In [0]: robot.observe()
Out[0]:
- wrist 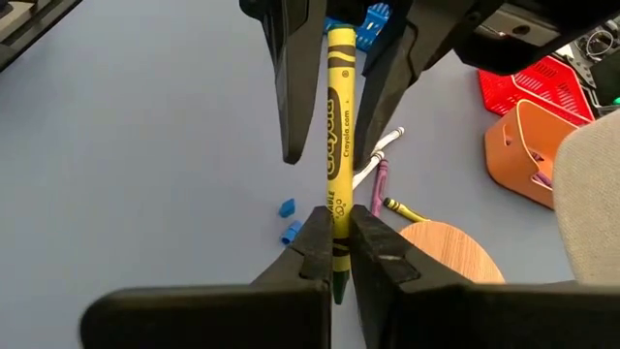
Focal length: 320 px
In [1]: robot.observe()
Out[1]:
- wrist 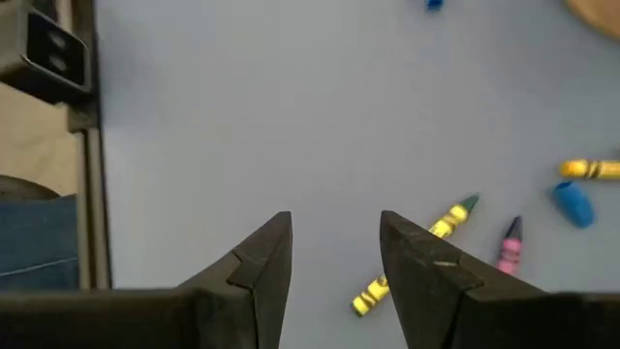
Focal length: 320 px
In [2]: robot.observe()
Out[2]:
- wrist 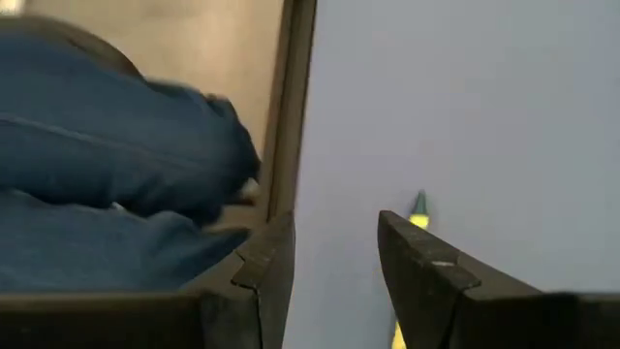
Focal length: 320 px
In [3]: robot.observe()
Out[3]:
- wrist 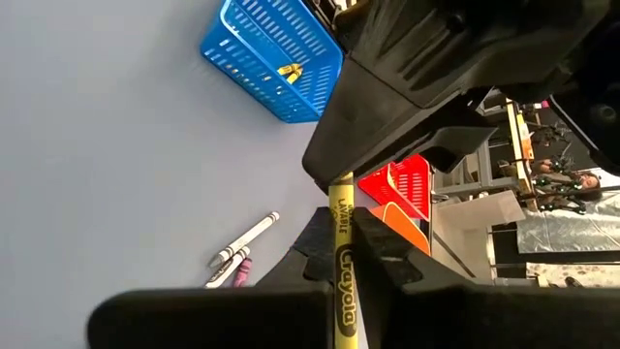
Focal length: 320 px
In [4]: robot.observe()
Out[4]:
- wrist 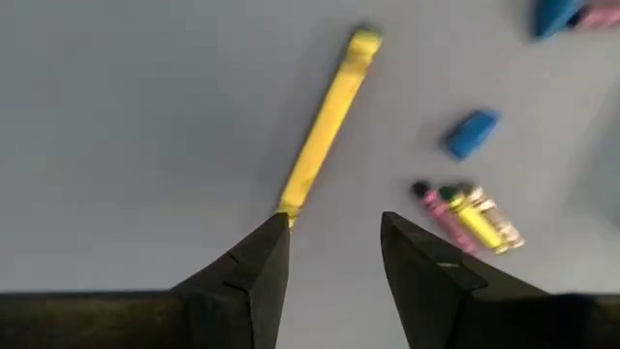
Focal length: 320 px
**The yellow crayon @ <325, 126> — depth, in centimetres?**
10.9

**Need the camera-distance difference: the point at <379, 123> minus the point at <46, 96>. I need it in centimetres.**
4.0

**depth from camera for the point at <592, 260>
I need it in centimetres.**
26.4

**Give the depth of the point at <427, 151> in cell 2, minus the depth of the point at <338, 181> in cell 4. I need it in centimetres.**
3.8

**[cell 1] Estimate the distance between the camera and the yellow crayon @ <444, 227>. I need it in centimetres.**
16.8

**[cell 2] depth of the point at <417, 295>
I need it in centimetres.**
7.7

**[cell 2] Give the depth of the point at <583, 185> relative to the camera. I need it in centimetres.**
15.8

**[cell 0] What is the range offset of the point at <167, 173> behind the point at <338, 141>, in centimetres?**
14.8

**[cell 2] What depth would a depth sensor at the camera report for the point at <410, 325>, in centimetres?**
8.2

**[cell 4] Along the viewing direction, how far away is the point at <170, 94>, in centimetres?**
9.4

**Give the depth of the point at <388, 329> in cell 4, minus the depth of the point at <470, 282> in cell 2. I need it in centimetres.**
14.9

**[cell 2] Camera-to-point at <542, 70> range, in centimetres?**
17.5

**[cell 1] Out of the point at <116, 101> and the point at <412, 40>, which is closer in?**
point at <412, 40>

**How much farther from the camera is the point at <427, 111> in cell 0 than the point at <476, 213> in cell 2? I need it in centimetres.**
24.4

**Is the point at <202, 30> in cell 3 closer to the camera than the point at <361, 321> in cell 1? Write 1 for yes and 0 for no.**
0

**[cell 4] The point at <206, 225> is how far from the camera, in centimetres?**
12.2

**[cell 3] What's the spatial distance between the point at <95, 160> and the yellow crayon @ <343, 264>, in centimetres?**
19.3

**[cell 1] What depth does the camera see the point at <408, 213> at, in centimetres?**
17.9

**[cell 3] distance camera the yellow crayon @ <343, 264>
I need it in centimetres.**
9.7

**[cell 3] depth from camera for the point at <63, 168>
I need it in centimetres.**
19.5

